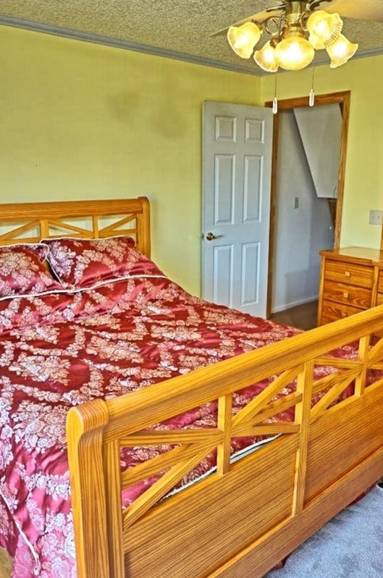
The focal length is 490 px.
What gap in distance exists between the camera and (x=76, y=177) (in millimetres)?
3352

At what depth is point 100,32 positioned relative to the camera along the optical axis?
312 centimetres

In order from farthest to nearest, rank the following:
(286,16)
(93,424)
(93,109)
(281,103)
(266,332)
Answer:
1. (281,103)
2. (93,109)
3. (266,332)
4. (286,16)
5. (93,424)

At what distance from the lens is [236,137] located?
160 inches

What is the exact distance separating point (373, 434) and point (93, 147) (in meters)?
2.54

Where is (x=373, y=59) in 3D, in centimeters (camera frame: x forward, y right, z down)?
(357, 135, -169)

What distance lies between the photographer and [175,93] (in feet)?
12.3

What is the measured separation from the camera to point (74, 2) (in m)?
2.56

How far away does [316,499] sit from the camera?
182 centimetres

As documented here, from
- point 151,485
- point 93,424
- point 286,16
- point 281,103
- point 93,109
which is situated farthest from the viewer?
point 281,103

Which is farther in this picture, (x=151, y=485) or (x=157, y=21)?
(x=157, y=21)

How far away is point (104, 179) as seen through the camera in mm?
3487

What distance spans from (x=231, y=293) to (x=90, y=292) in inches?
68.9

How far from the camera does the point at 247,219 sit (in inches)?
170

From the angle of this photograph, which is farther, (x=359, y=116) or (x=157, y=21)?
(x=359, y=116)

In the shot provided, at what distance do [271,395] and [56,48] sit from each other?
2678mm

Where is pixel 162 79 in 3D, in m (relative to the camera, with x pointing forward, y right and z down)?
(3.65, -0.22, -1.56)

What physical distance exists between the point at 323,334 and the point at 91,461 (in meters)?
0.88

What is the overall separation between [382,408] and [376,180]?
2.20 metres

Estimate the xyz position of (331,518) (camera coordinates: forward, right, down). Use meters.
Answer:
(2.01, 0.59, 0.95)

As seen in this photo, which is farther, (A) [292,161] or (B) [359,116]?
(A) [292,161]

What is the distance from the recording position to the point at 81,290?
2.83 metres

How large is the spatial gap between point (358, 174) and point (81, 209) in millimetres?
2155
